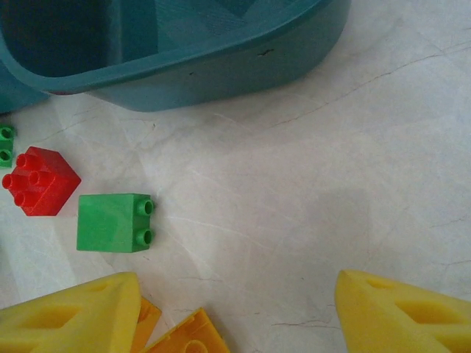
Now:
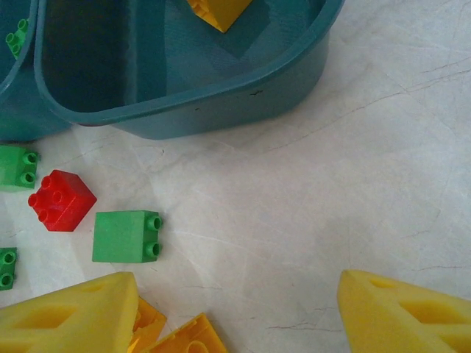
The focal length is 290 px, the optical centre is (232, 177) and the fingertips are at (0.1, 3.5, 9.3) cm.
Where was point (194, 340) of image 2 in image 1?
[192, 340]
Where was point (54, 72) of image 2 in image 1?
[21, 31]
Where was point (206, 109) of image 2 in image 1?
[204, 72]
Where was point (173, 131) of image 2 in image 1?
[165, 101]
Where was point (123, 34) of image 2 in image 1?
out of view
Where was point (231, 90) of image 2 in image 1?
[236, 46]
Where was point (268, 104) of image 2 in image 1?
[277, 69]
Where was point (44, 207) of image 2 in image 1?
[20, 189]
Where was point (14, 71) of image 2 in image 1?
out of view
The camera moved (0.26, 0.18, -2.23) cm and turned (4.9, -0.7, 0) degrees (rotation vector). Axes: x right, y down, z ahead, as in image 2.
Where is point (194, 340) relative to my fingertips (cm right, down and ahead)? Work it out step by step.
In image 1: (192, 340)
Lens distortion: small
Corrected for the turn = (192, 340) rotated by (-4.9, 0.7, 0) degrees = (194, 374)
Disparity in y = 374 - 340 = 34 px
Pixels from centre = 374 - 177 = 197 px
Depth = (focal length · move down - pixels from centre · move ahead) / disparity = (290 · 0.18 - 197 · (-2.23)) / 34 = (52.2 - (-439.31)) / 34 = 491.51 / 34 = 14.5 cm
Right of the camera = (x - centre x) · depth / focal length = (194 - 232) · 14.5 / 290 = -1.9 cm
Down from the camera = (y - centre y) · depth / focal length = (340 - 177) · 14.5 / 290 = 8.2 cm
From the fingertips = (right, down, depth) - fingertips = (-1.9, 8.2, 14.5) - (0.1, 3.5, 9.3) = (-2.0, 4.7, 5.2) cm
Would closing now pinch that exact spot? no
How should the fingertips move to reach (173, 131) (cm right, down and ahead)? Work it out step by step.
In image 1: (165, 101)
Lens distortion: small
Corrected for the turn = (165, 101) rotated by (-4.9, 0.7, 0) degrees = (170, 127)
Disparity in y = 127 - 131 = -4 px, too small to triangulate
Estimated depth ≈ 17.1 cm
Right of the camera = (x - centre x) · depth / focal length = (173 - 232) · 17.1 / 290 = -3.5 cm
Down from the camera = (y - centre y) · depth / focal length = (131 - 177) · 17.1 / 290 = -2.7 cm
From the fingertips = (right, down, depth) - fingertips = (-3.5, -2.7, 17.1) - (0.1, 3.5, 9.3) = (-3.6, -6.2, 7.8) cm
Would closing now pinch that exact spot? no
